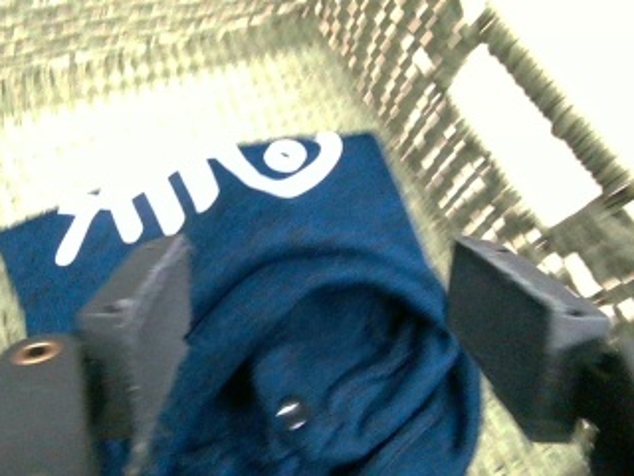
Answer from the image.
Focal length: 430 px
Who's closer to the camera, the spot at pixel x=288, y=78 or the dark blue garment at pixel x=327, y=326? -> The dark blue garment at pixel x=327, y=326
